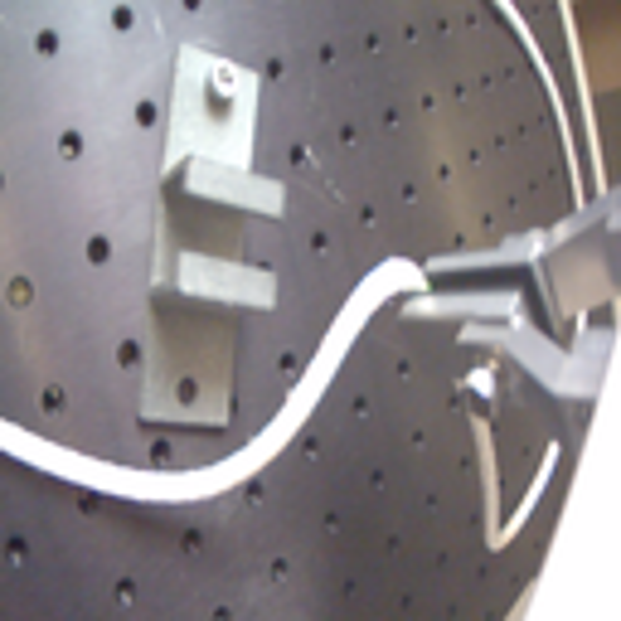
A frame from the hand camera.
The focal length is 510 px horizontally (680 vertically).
How far into the scene is the point at (424,177), counting from the camera (centimeters)?
21.2 cm

Which has more distance from the camera: the point at (133,540) or the point at (12,380)?
the point at (133,540)

From where the camera is, is the point at (191,240) the more distant one compared to the point at (463,531)? Yes or no?
no

For this image, determine the depth of the point at (21,521). I need it in centimeters.
12.4 cm

